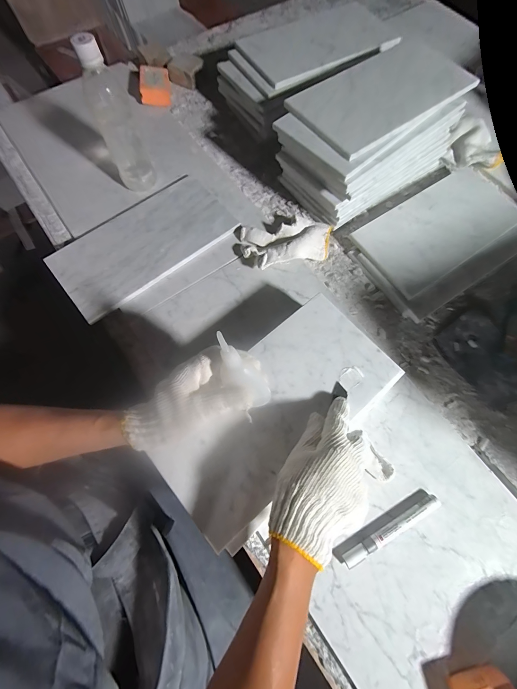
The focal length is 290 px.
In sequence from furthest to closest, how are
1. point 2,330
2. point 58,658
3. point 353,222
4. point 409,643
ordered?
point 2,330, point 353,222, point 409,643, point 58,658

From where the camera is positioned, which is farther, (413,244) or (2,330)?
(2,330)

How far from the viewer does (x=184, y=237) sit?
0.509 meters

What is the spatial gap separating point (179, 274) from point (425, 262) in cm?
42.2

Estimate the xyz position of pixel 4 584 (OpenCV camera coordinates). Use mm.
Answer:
(-151, 143, 172)

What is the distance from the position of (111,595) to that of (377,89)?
783mm

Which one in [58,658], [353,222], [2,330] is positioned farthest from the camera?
[2,330]

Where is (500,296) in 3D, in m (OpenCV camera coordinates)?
(0.426, -0.085, 0.509)

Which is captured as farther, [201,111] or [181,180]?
[201,111]

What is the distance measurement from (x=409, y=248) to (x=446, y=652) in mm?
553

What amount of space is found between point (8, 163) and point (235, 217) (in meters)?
0.504

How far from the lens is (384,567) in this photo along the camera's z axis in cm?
36.3

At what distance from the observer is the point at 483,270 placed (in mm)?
511

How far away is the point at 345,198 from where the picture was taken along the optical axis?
46.6 centimetres

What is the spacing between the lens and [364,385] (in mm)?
369

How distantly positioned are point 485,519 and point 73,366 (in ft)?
5.195

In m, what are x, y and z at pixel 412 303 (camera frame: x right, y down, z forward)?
(0.255, -0.068, 0.480)

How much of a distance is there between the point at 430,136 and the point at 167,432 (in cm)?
64.5

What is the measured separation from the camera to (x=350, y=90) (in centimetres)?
47.2

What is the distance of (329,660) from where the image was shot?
34.2 centimetres

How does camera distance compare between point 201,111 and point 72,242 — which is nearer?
point 72,242

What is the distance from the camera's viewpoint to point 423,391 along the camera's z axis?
1.472 ft

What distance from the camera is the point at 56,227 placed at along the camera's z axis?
1.764 ft
